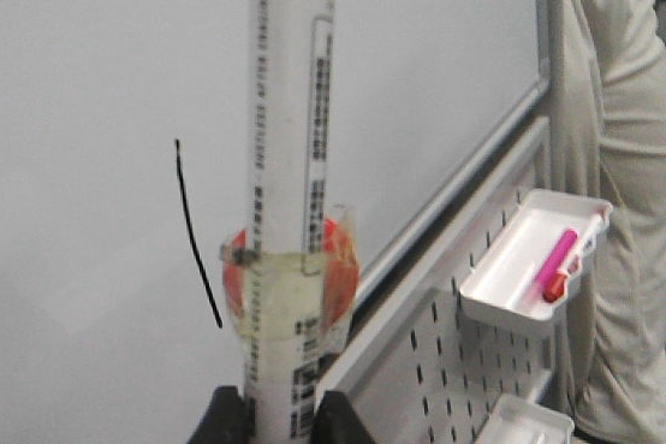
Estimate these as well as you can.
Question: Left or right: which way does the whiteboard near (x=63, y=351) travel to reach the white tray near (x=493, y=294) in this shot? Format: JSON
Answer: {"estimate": "right"}

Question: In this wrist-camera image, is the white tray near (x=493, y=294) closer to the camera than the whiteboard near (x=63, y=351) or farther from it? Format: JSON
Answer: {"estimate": "farther"}

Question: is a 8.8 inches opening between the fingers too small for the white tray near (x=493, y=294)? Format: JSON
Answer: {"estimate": false}

